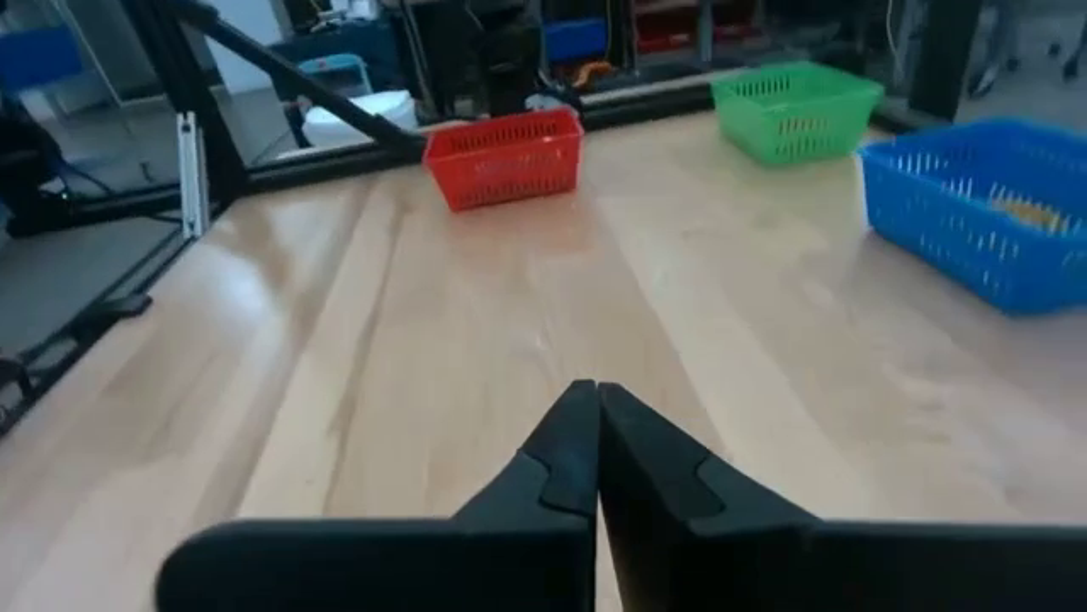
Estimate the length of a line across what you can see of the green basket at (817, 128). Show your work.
True size ≈ 15.1 cm
Edge pixels: (719, 123), (878, 99)
Size in pixels = sqrt((878 - 719)^2 + (123 - 99)^2) = 161 px
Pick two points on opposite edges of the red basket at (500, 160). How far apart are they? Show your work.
True size ≈ 13.8 cm
Edge pixels: (432, 173), (579, 145)
Size in pixels = sqrt((579 - 432)^2 + (173 - 145)^2) = 150 px
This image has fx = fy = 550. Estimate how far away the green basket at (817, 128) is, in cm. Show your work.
Depth = focal length * true size / size in pixels = 550 * 15.1 / 161 = 51.6 cm
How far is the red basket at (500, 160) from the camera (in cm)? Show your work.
Depth = focal length * true size / size in pixels = 550 * 13.8 / 150 = 50.6 cm
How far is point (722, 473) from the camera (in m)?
0.069
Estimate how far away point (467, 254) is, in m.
0.460
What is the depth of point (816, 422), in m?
0.258
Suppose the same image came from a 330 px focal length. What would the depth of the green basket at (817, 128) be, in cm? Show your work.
Depth = focal length * true size / size in pixels = 330 * 15.1 / 161 = 31.0 cm
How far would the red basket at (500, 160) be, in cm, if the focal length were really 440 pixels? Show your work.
Depth = focal length * true size / size in pixels = 440 * 13.8 / 150 = 40.5 cm
